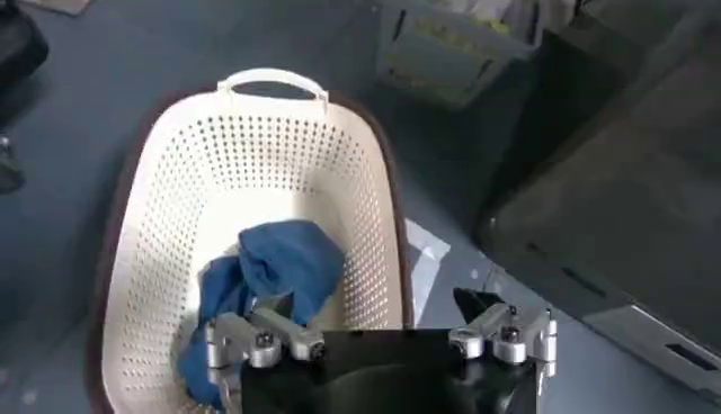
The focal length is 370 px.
What is the Euclidean distance between the spot at pixel (588, 178) and the basket located at (169, 201)? [metres] Format: JSON
=> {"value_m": 0.539}
At what distance from the camera does the basket located at (169, 201) appear? [metres] Format: JSON
=> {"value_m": 0.503}
how far is the spot at pixel (143, 115) from the spot at pixel (36, 314) in real life
[metres] Format: JSON
=> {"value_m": 0.382}
Checking: how far is the spot at pixel (34, 100) from my camera right now? [metres] Format: JSON
=> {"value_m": 0.683}
Please estimate how far the spot at pixel (184, 387) lies from the spot at pixel (34, 100). [metres] Format: JSON
=> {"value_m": 0.608}
How much extra depth does the spot at pixel (559, 24) have over the spot at pixel (158, 109)? [metres] Format: JSON
=> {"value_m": 0.632}
How much deeper does the spot at pixel (143, 115) sit in the image than the spot at pixel (36, 314)? [metres] Format: JSON
=> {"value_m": 0.184}
How far into the scene is the spot at pixel (184, 387), counting from the camera? [metres] Format: JSON
=> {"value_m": 0.471}
